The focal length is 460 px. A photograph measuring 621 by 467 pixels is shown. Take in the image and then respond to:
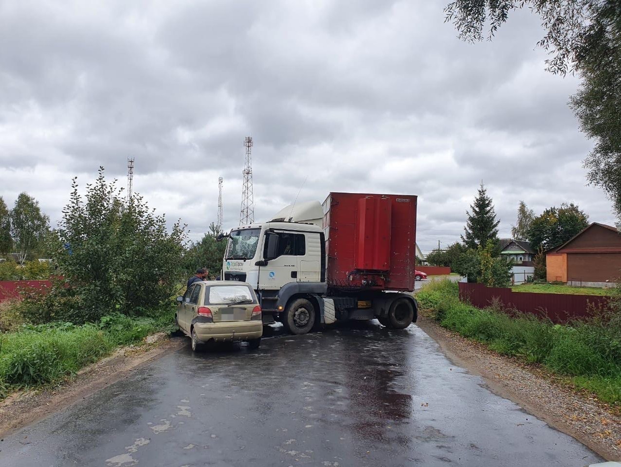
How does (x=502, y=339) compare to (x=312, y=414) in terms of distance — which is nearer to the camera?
(x=312, y=414)

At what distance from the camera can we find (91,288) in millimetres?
12055

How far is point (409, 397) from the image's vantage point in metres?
6.61

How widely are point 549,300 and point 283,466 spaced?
10478mm

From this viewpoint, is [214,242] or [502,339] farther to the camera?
[214,242]

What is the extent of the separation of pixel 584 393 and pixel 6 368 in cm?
897

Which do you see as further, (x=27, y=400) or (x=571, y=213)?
(x=571, y=213)

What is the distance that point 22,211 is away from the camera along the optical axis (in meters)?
54.3

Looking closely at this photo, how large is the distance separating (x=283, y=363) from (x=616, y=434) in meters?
5.32

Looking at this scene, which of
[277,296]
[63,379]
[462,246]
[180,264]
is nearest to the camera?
[63,379]

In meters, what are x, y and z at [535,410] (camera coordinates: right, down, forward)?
(3.08, 2.42, 6.27)

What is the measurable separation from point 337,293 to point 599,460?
9251mm

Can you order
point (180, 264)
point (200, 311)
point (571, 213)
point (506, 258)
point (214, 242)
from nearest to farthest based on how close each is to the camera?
point (200, 311) → point (180, 264) → point (214, 242) → point (506, 258) → point (571, 213)

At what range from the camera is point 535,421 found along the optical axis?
5.76 m

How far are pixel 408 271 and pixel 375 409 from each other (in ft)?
24.6

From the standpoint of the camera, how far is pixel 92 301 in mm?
12156

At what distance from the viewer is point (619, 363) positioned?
8031 millimetres

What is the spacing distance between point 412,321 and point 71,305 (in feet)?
32.1

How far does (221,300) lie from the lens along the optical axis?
981cm

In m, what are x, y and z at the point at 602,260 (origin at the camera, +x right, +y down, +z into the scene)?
(24.09, 2.27, 37.75)

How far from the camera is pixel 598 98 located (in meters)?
11.4

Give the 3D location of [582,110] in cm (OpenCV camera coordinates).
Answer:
(1170, -530, 1964)

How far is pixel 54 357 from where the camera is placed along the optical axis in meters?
7.60
